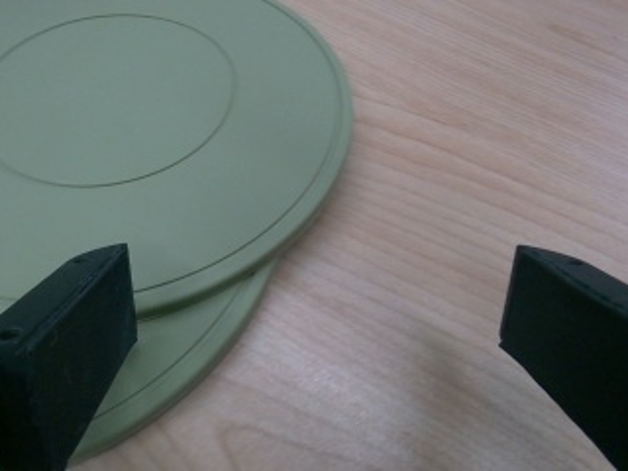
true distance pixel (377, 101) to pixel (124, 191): 10.1 cm
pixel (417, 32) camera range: 19.5 cm
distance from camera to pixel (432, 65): 18.3 cm
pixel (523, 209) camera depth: 14.8 cm
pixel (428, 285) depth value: 12.9 cm
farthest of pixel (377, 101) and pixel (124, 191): Pixel (377, 101)
